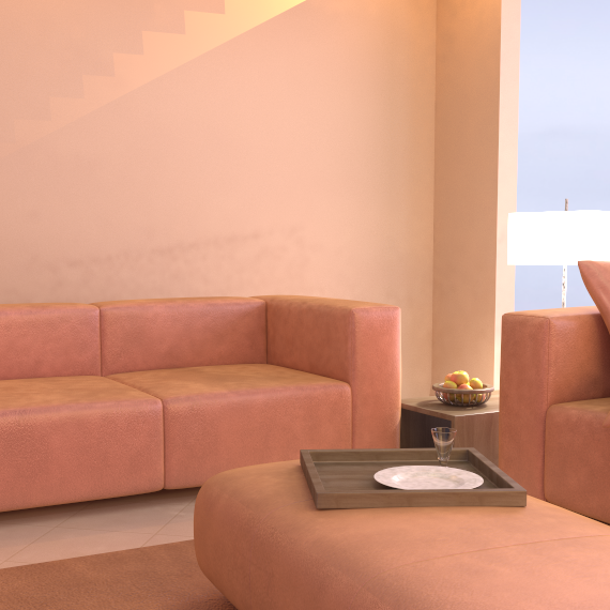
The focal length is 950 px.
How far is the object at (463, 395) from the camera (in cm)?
370.4
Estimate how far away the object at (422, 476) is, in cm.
212.5
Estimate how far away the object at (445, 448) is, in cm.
229.9
